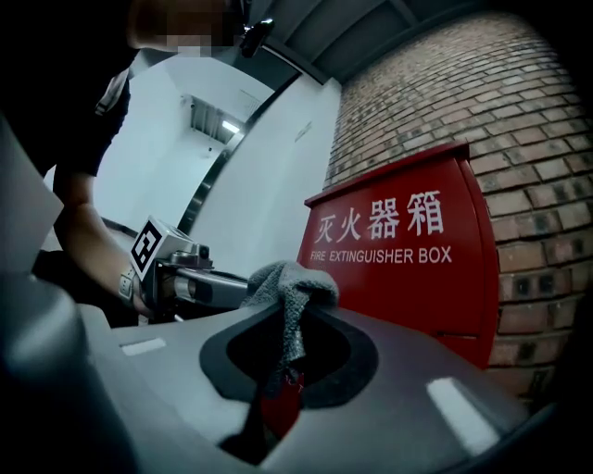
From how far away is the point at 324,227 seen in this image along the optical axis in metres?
0.29

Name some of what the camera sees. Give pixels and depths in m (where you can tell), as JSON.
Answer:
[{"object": "grey cloth", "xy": [288, 296], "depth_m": 0.095}, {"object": "brick wall", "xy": [518, 111]}]

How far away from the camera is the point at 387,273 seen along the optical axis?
0.511 feet

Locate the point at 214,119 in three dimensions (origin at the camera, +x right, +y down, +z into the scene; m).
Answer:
(-1.660, -2.370, 2.238)

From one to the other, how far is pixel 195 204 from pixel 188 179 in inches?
102.70

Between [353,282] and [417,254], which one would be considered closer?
[417,254]

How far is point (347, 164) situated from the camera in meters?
0.63

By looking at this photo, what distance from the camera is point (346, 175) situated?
0.60 meters

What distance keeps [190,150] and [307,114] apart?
2.87 m

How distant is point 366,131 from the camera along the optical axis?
0.59 m

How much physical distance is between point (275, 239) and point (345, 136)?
75.9cm

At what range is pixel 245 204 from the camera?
0.65m

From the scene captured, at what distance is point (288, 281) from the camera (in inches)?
3.94

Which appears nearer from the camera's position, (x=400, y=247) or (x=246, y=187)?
(x=400, y=247)

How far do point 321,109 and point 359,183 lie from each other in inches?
46.00

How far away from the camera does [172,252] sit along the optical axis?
0.14 meters

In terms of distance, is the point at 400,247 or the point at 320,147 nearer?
the point at 400,247

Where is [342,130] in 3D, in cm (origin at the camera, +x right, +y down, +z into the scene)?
(33.0, -69.2, 80.4)
